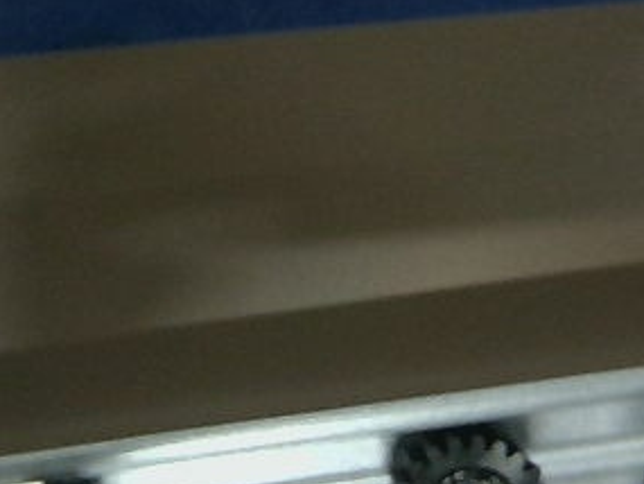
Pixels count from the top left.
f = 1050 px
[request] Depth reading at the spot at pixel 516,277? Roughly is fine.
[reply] Approx. 152 mm
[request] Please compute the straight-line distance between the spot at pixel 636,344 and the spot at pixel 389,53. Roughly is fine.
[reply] Approx. 56 mm
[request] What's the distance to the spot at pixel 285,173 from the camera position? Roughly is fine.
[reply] Approx. 145 mm
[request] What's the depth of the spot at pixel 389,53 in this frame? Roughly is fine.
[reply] Approx. 142 mm
